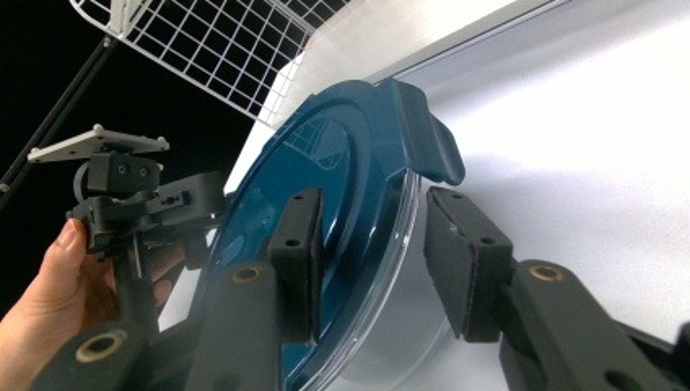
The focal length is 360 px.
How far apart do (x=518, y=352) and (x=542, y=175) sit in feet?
0.312

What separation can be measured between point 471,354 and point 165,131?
134.7cm

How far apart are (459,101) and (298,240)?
0.506 feet

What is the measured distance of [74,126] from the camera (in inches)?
44.29

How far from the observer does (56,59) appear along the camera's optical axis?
3.698 feet

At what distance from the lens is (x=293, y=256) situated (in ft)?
0.234

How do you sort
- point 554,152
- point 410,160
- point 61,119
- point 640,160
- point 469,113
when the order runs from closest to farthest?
point 410,160 < point 640,160 < point 554,152 < point 469,113 < point 61,119

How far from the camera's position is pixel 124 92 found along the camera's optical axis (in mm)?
1207

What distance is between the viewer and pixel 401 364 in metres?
0.149

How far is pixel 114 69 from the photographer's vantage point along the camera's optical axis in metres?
1.200

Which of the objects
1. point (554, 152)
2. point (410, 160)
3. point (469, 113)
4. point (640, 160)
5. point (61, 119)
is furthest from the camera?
point (61, 119)

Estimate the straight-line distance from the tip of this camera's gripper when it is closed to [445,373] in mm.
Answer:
70

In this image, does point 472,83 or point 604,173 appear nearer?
point 604,173

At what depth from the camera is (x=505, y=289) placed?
6.9cm

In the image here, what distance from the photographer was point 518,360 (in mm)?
63

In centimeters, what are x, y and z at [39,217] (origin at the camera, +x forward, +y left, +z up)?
(106.0, 91.9, -6.8)

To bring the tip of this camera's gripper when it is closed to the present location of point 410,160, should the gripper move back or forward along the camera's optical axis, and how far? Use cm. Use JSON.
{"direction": "back", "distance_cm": 2.9}

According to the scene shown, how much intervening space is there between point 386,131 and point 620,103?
0.311 feet

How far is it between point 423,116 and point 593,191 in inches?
2.73

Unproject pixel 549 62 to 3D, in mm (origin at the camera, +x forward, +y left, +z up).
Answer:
(160, -93, 60)

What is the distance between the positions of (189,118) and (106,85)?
10.72 inches

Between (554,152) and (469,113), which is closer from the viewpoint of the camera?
(554,152)

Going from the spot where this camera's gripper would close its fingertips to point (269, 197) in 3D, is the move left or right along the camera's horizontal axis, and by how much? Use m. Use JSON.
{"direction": "left", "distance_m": 0.047}

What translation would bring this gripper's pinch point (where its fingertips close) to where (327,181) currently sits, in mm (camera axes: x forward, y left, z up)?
(15, 15, 11)

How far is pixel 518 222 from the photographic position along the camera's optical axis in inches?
5.40

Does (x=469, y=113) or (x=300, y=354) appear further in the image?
(x=469, y=113)

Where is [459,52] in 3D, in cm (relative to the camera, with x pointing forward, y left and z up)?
(21.5, -7.0, 8.6)
